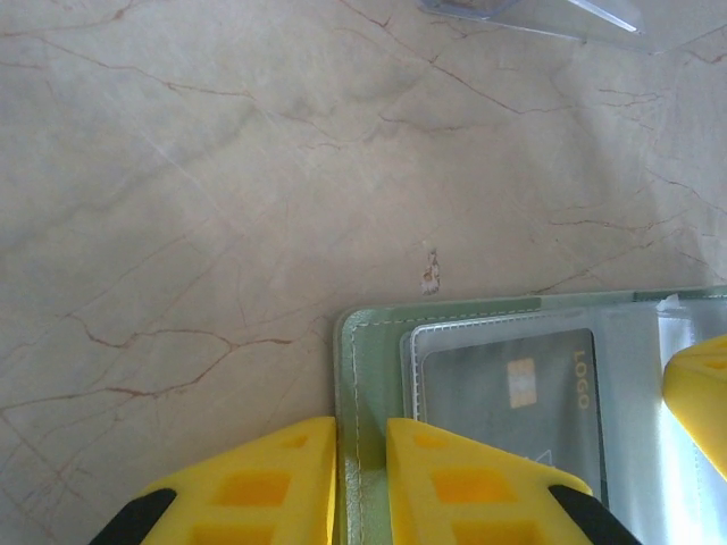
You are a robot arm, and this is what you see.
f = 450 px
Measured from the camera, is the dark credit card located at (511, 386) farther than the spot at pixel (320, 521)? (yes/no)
yes
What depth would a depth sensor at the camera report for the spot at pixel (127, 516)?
approximately 5.7 cm
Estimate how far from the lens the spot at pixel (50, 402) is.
approximately 7.3 cm
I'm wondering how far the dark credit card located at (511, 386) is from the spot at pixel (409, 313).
approximately 3.5 cm
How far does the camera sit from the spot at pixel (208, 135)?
approximately 8.6 cm
